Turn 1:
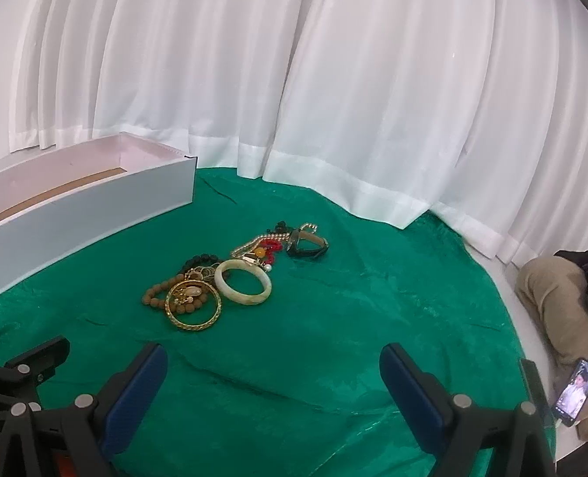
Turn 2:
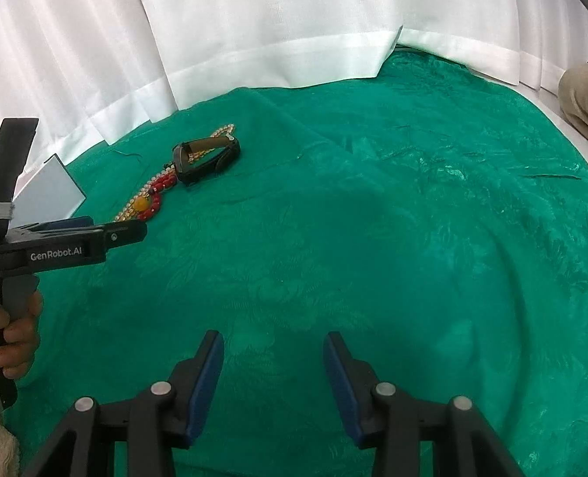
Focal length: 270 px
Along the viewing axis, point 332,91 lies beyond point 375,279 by 8.7 inches.
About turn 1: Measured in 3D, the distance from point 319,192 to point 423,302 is 15.7 inches.
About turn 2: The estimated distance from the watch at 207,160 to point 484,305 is 11.0 inches.
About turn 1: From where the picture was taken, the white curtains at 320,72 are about 21.9 inches away.
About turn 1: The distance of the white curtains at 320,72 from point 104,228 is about 22.2 inches.
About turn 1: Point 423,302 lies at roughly 16.5 inches from the camera.
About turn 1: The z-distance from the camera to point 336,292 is 15.4 inches.
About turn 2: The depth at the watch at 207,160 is 10.8 inches.
